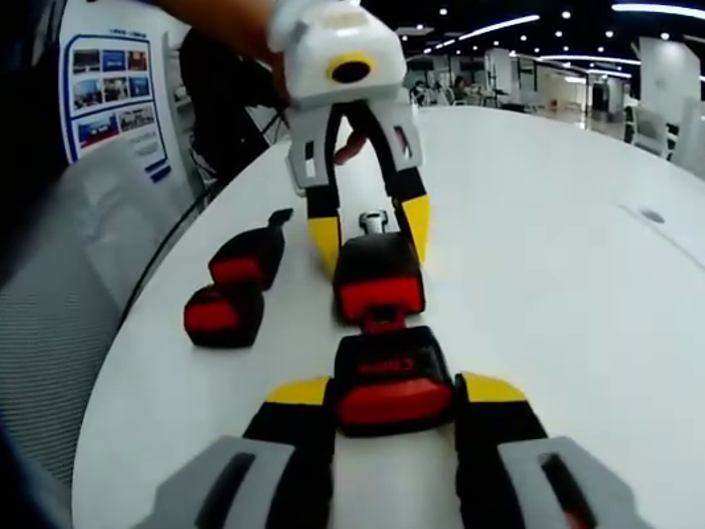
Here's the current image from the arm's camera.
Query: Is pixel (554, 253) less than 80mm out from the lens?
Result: no
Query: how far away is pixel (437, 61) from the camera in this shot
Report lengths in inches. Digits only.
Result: 185.3
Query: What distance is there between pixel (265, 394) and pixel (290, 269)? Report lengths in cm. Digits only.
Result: 11.7
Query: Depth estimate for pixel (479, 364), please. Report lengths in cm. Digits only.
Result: 12.7
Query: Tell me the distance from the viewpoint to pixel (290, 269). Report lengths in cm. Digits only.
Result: 23.2
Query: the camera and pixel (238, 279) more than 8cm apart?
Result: yes
